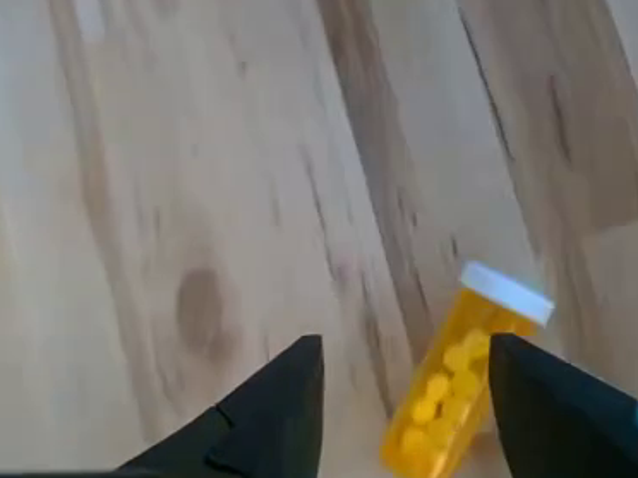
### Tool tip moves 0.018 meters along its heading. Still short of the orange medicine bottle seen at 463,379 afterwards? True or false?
True

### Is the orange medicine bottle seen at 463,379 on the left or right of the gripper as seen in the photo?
Right

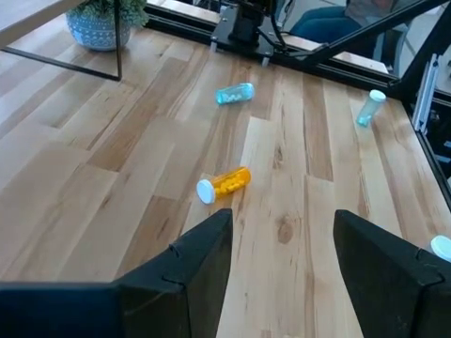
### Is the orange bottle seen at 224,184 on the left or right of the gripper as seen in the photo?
Left

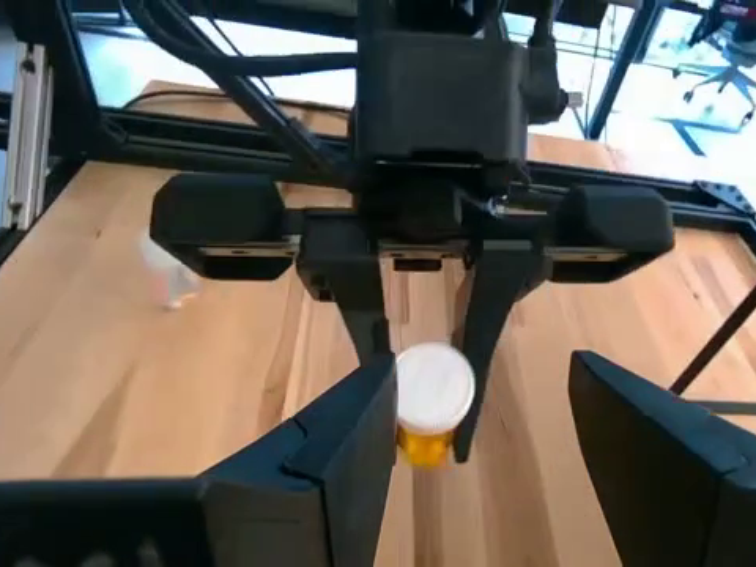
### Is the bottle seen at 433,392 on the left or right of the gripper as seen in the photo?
Left

